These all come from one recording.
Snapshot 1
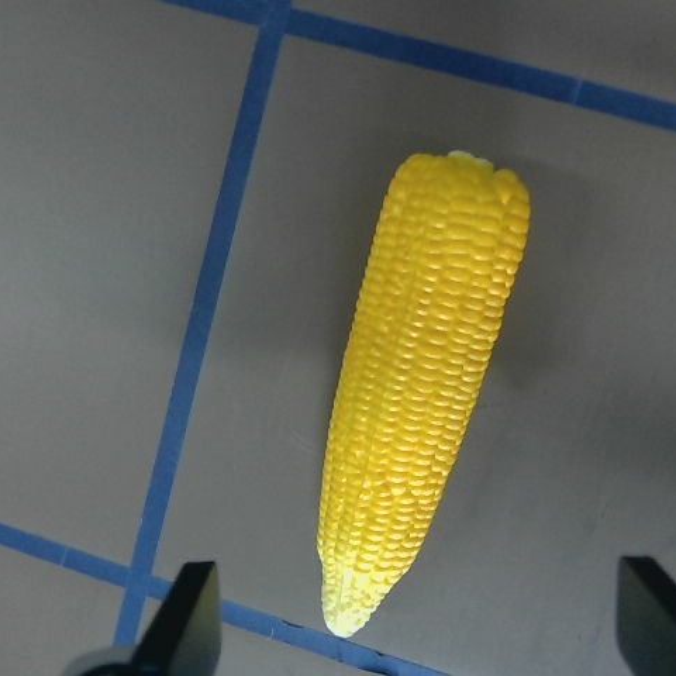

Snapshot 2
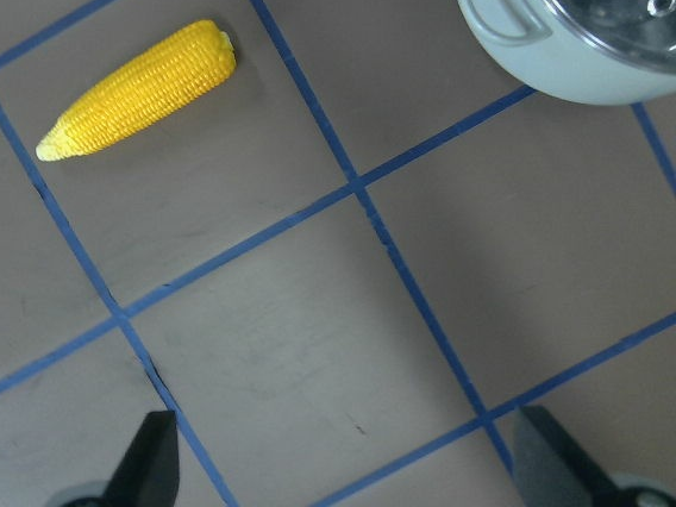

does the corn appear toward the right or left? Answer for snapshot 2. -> left
